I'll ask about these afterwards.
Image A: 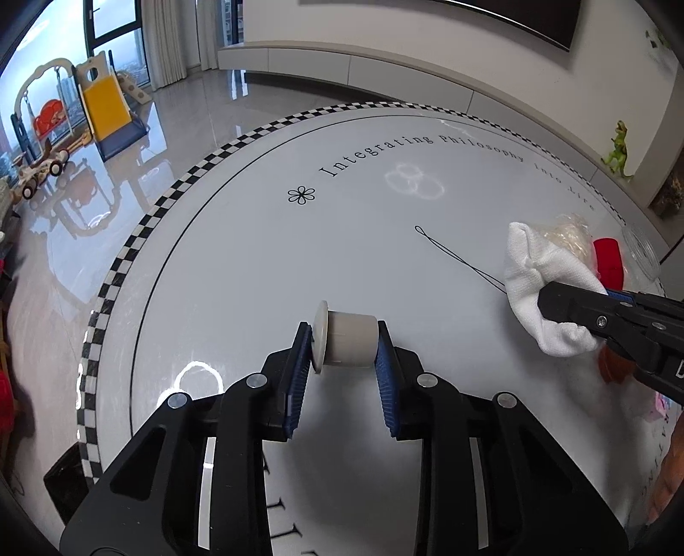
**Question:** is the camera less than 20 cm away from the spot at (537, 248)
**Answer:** yes

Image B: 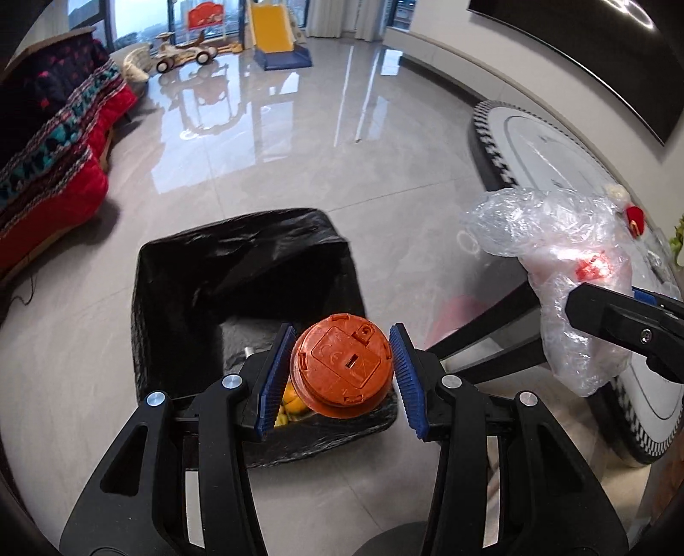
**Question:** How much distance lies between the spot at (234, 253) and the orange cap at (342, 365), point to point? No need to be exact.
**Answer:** about 37 cm

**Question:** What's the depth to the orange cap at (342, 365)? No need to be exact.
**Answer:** about 9 cm

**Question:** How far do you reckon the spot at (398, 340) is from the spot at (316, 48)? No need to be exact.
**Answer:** about 281 cm

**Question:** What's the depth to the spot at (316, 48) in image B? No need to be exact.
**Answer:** about 183 cm

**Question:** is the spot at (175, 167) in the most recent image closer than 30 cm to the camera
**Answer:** no

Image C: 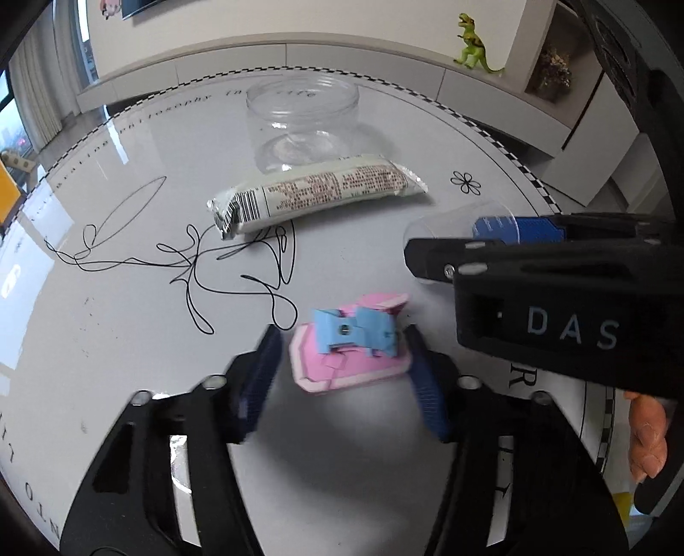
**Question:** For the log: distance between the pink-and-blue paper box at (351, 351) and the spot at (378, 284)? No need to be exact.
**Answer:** about 5 cm

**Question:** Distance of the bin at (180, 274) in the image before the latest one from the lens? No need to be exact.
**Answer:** about 39 cm

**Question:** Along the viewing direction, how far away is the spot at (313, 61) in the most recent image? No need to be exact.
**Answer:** about 77 cm

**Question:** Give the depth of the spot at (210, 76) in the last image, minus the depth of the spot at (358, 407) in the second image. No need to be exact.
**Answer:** 22 cm

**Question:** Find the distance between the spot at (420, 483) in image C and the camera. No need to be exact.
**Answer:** about 9 cm

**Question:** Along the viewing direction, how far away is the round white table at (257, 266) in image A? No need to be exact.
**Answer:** about 16 cm

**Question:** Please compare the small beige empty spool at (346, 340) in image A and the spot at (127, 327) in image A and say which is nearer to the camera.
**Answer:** the small beige empty spool at (346, 340) in image A

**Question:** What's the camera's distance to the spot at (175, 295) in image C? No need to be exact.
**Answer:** about 12 cm

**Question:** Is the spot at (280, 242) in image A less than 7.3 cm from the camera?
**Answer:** no

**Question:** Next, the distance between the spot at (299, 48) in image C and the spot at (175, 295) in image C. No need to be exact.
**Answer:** about 106 cm

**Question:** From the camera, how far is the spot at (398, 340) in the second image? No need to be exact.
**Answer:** about 10 cm

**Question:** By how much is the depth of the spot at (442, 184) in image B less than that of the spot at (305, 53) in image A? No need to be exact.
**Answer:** 23 cm

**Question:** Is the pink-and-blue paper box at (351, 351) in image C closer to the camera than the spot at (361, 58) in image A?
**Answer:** yes

